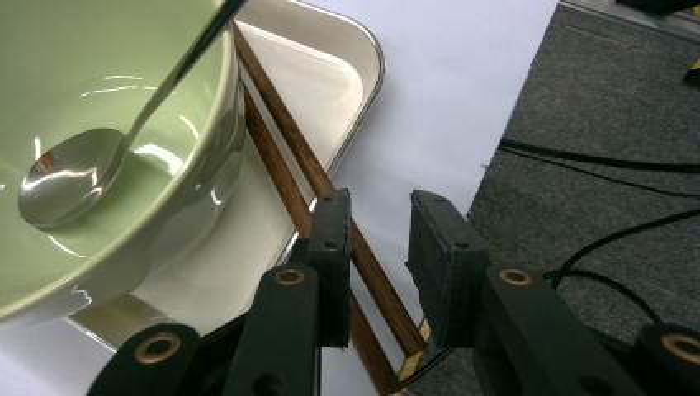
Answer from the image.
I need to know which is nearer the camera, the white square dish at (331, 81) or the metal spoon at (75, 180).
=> the metal spoon
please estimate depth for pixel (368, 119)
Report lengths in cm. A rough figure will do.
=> about 16 cm
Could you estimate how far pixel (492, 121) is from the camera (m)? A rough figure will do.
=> about 0.15 m
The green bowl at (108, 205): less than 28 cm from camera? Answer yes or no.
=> yes
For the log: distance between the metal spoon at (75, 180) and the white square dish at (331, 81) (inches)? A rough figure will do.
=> about 4 in
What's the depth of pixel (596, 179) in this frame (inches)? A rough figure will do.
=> about 31 in
